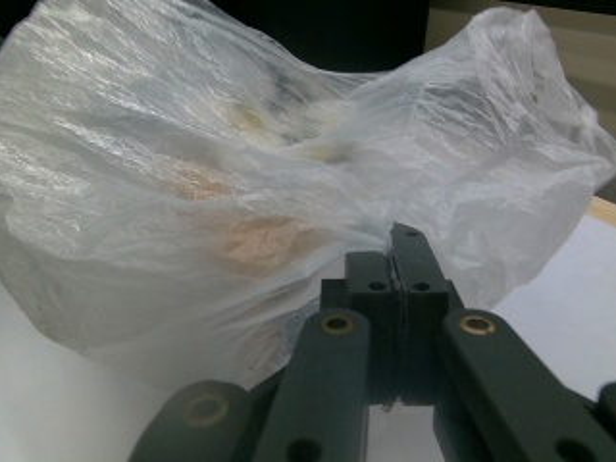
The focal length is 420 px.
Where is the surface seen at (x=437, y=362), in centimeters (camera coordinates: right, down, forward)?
(2.5, 2.5, 7.7)

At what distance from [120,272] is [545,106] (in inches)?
6.50

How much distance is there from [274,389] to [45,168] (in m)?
0.12

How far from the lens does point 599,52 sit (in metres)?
1.19

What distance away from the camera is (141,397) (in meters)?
0.28

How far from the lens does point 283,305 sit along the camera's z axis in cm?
12.6

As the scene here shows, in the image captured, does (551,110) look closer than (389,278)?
No

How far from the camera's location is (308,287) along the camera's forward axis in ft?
0.41

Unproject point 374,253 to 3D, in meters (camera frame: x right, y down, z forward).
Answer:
(0.016, 0.005, 0.098)

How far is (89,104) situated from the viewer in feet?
0.48

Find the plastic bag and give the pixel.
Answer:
(176, 193)

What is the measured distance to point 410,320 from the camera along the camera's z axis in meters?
0.08

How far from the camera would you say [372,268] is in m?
0.09

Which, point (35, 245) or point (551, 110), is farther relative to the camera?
point (551, 110)

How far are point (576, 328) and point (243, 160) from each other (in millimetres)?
269

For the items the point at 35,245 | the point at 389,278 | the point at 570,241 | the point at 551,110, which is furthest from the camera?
the point at 570,241

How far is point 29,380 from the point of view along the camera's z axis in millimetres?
301

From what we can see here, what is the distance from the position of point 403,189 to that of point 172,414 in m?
0.11
